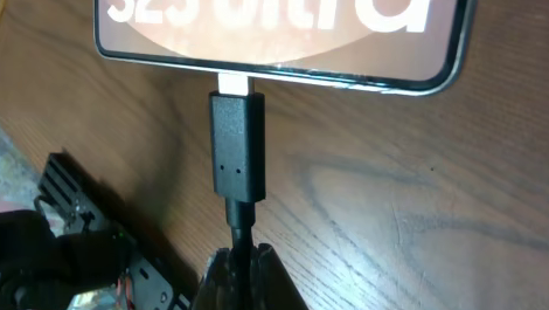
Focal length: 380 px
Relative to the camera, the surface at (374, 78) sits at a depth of 0.07 metres.
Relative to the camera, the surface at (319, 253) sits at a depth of 0.32 metres.
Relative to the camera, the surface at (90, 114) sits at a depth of 0.50 metres.
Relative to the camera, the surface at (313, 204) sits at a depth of 0.33 metres.
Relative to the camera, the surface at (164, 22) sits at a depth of 0.08 metres.
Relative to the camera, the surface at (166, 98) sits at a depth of 0.42 metres.
